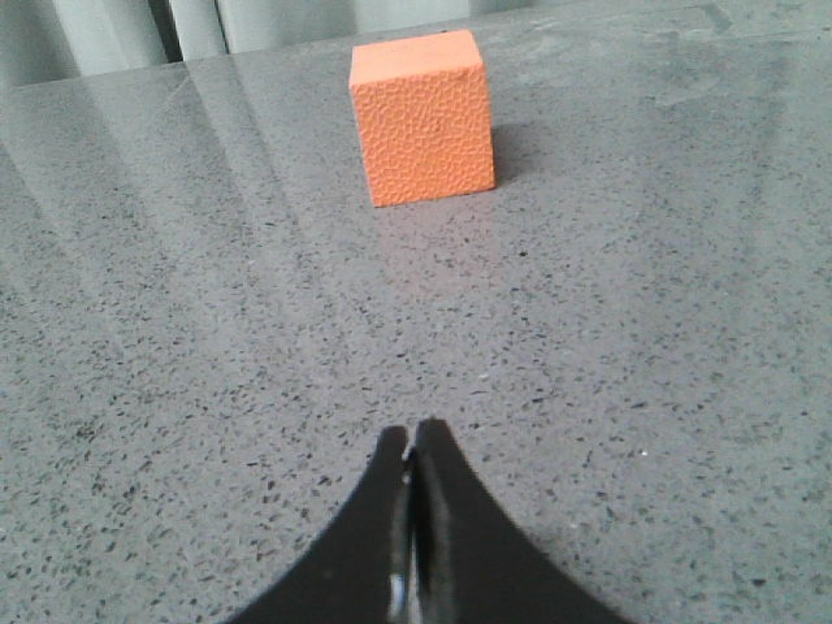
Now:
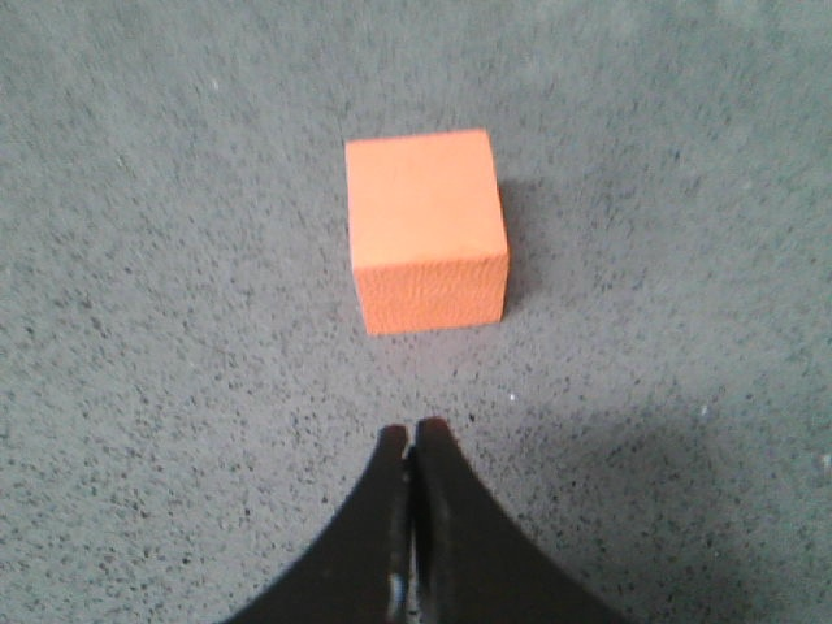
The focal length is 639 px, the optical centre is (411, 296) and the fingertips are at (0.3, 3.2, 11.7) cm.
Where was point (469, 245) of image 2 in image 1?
[449, 57]
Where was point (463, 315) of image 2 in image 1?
[457, 171]
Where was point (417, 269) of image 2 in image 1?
[406, 88]
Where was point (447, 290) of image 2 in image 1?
[437, 126]
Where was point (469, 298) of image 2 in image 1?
[459, 140]
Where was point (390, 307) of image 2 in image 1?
[388, 155]
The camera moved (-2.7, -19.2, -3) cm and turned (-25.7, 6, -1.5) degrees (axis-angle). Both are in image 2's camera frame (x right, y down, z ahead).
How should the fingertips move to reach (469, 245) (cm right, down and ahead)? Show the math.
In image 1: (449, 57)
Lens distortion: small
Without the rotation = (449, 57) rotated by (25.7, -6, 1.5) degrees = (395, -369)
Parallax in y = -369 − 245 = -614 px
Pixels from centre = -369 − 296 = -665 px
Depth = (focal length × move down − pixels from centre × move ahead) ÷ parallax = (639 × (-19.2) − (-665) × (-3)) ÷ (-614) = (-12268.8 − 1995) ÷ (-614) = -14263.8 ÷ (-614) = 23.2 cm
Right of the camera = (x − centre x) × depth ÷ focal length = (469 − 411) × 23.2 ÷ 639 = 2.1 cm
Down from the camera = (y − centre y) × depth ÷ focal length = (245 − 296) × 23.2 ÷ 639 = -1.9 cm
From the fingertips = (right, down, depth) − fingertips = (2.1, -1.9, 23.2) − (0.3, 3.2, 11.7) = (1.8, -5.1, 11.5) cm
Between the fingers? no
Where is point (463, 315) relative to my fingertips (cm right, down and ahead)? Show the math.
In image 1: (457, 171)
Lens distortion: small
Without the rotation = (457, 171) rotated by (25.7, -6, 1.5) degrees = (400, -180)
Parallax in y = -180 − 315 = -495 px
Pixels from centre = -180 − 296 = -476 px
Depth = (focal length × move down − pixels from centre × move ahead) ÷ parallax = (639 × (-19.2) − (-476) × (-3)) ÷ (-495) = (-12268.8 − 1428) ÷ (-495) = -13696.8 ÷ (-495) = 27.7 cm
Right of the camera = (x − centre x) × depth ÷ focal length = (463 − 411) × 27.7 ÷ 639 = 2.3 cm
Down from the camera = (y − centre y) × depth ÷ focal length = (315 − 296) × 27.7 ÷ 639 = 0.8 cm
From the fingertips = (right, down, depth) − fingertips = (2.3, 0.8, 27.7) − (0.3, 3.2, 11.7) = (2.0, -2.4, 16.0) cm
Between the fingers? no
